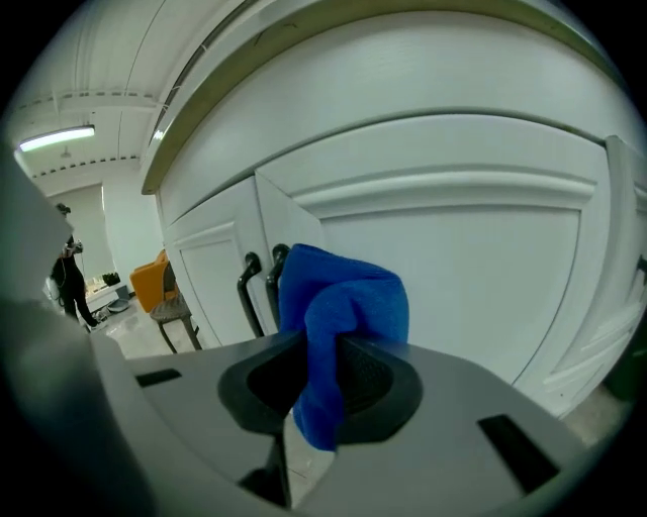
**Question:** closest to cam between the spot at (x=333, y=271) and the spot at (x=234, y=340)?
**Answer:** the spot at (x=333, y=271)

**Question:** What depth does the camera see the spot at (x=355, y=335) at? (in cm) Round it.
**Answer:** 8cm

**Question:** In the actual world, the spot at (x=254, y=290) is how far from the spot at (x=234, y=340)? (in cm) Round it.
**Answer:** 18cm

